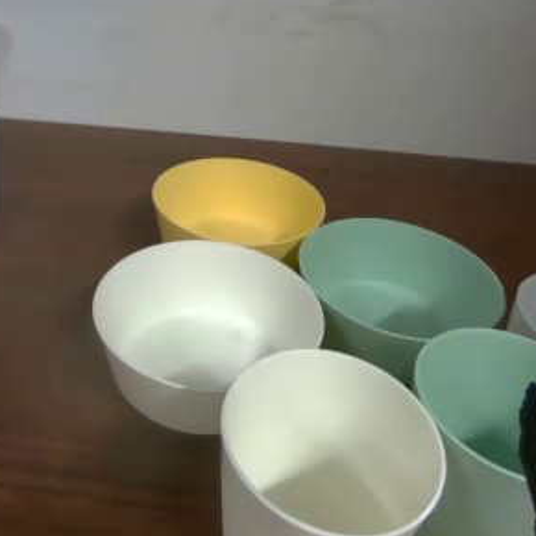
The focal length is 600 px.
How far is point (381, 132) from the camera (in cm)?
61.3
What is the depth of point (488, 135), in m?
0.612
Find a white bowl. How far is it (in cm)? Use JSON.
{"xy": [204, 305], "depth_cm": 36.5}
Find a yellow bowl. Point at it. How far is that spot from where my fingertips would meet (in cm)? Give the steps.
Where the fingertips would meet: pixel (204, 423), depth ≈ 9.5 cm
Yellow bowl: pixel (237, 202), depth ≈ 47.2 cm
Forward = object depth - fingertip depth = 47.2 - 9.5 = 37.7 cm
Right of the fingertips ≈ 2.5 cm
Down from the fingertips ≈ -3.5 cm
Total distance = √(forward² + right² + down²) = √(37.7² + 2.5² + (-3.5)²) = 37.9 cm
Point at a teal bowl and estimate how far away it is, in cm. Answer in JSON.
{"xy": [405, 287], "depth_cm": 40.6}
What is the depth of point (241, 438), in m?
0.220
